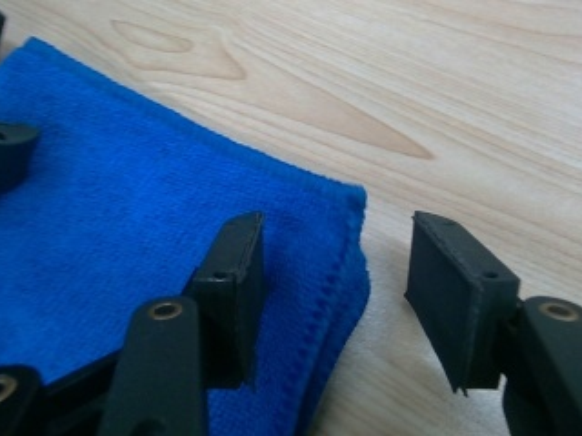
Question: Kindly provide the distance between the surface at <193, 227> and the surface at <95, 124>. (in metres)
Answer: Around 0.060 metres.

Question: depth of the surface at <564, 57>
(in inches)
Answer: Around 5.4 inches.

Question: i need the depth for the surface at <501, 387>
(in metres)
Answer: Around 0.104 metres.

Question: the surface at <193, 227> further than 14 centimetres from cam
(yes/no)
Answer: No.

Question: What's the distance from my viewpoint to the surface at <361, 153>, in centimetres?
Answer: Around 13.0 centimetres.

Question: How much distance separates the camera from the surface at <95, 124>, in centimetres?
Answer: Around 13.3 centimetres.

